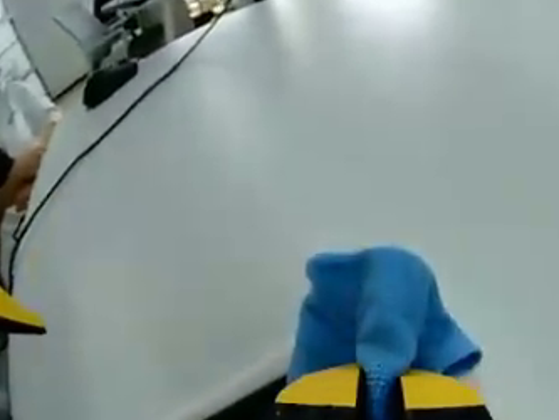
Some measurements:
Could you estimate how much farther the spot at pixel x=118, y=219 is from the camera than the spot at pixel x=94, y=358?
0.074 m
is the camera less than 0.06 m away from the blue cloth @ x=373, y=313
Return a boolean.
False
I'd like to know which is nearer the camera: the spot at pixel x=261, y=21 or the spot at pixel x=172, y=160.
The spot at pixel x=172, y=160
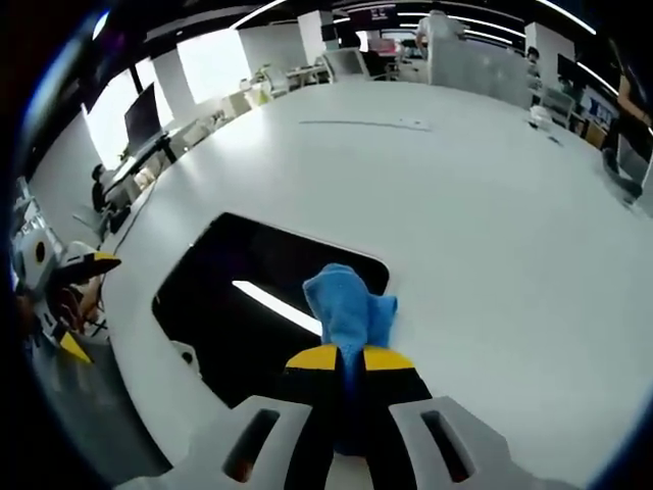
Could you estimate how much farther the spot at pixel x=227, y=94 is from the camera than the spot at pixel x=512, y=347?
3.397 m
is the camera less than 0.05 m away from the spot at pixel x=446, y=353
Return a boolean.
False
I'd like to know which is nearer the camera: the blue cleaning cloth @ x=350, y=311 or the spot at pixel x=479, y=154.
The blue cleaning cloth @ x=350, y=311
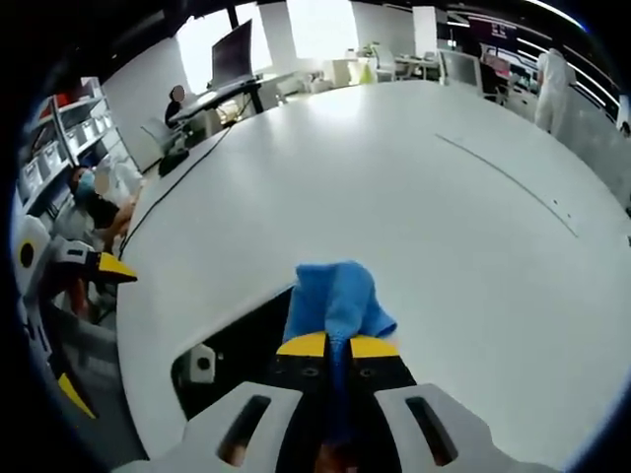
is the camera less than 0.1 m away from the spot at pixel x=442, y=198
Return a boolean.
False
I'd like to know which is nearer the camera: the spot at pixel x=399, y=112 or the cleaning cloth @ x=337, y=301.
The cleaning cloth @ x=337, y=301
